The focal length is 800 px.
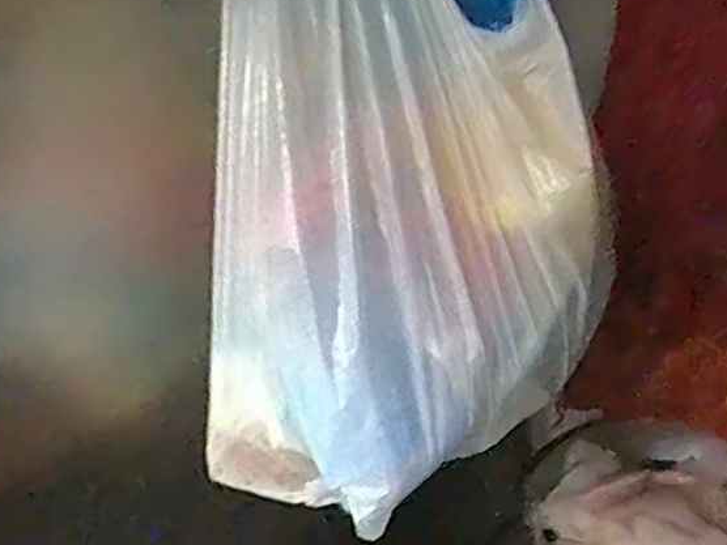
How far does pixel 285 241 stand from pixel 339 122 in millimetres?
69

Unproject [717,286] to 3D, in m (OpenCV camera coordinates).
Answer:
(0.367, 0.015, 0.793)

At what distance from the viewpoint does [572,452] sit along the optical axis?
85.5cm

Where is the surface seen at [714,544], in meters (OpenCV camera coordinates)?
(0.321, 0.250, 0.689)

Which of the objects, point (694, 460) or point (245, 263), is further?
point (694, 460)

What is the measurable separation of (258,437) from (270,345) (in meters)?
0.067

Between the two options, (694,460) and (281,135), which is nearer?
(281,135)

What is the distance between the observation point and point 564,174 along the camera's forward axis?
0.448 m

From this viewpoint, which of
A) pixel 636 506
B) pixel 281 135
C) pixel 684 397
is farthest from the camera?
pixel 684 397

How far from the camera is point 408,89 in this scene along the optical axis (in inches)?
17.40

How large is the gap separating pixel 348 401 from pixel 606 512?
1.465 ft

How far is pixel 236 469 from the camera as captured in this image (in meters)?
0.513

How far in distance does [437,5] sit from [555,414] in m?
0.538

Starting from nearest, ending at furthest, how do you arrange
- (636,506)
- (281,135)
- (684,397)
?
(281,135) → (636,506) → (684,397)

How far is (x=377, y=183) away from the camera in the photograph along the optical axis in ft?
1.435

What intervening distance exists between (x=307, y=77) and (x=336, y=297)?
117 millimetres

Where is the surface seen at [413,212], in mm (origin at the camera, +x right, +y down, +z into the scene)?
(28, -33, 439)

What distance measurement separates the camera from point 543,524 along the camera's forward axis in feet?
2.545

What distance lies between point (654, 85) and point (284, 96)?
0.467 m

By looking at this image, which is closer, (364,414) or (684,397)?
(364,414)

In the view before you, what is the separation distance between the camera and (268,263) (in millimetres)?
440

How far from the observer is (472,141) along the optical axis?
45.6 cm

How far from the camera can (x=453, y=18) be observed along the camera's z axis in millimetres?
454
